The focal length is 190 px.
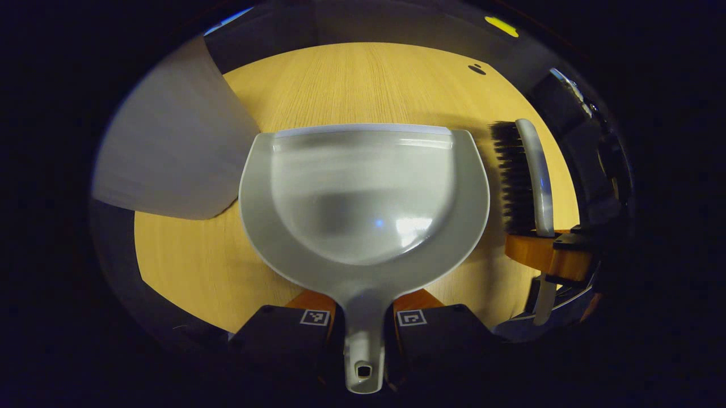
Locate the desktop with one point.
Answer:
(369,79)

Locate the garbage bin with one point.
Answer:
(169, 153)

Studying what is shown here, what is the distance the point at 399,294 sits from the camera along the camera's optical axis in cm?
9.7

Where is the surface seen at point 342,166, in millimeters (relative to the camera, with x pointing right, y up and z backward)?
(-16, 36, -138)

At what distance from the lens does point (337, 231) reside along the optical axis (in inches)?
5.32

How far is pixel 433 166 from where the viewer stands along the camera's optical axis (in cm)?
13.7

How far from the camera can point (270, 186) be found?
13.6cm

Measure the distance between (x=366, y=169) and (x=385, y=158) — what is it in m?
0.018

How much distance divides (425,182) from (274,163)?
12.7 cm

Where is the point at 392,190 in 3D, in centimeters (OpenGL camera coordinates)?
(2.3, 1.5, -13.7)

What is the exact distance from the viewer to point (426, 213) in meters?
0.135

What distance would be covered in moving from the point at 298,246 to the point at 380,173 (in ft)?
0.296

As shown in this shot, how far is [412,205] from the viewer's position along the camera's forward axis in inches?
5.35

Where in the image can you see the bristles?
(514,178)

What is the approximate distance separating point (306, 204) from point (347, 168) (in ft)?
0.149

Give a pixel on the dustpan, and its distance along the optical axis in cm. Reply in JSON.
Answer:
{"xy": [363, 199], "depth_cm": 13.7}

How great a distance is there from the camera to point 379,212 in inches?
5.36

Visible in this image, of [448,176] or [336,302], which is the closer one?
[336,302]

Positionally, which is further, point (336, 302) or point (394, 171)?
point (394, 171)

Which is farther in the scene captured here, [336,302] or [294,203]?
[294,203]

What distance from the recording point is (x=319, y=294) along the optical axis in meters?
0.101
